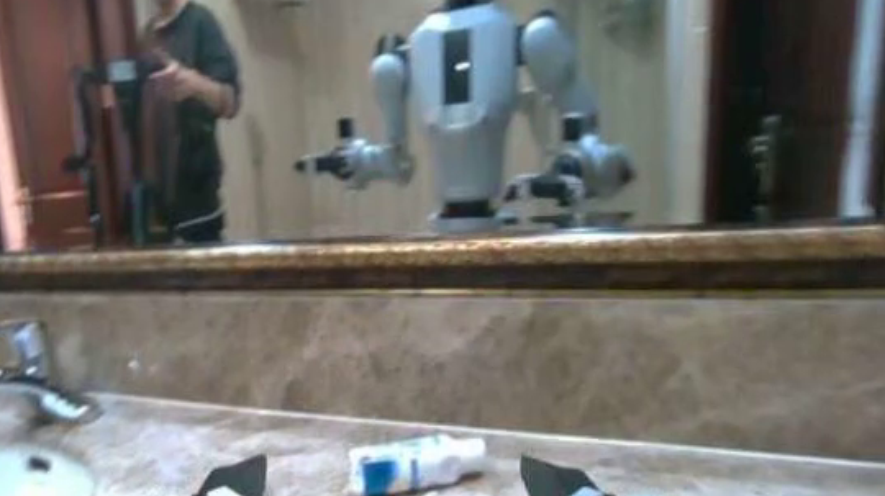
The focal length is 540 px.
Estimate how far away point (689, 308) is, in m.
0.547
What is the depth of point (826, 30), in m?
1.137
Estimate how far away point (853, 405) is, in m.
0.511
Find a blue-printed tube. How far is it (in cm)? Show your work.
Position in the image: (410, 464)
Edge pixels: (349, 476), (485, 453)
Apparent size = sqrt((485 - 349)^2 + (476 - 453)^2) = 138 px
Real size: about 14.2 cm
Depth = focal length * real size / apparent size = 540 * 14.2 / 138 = 55.6 cm
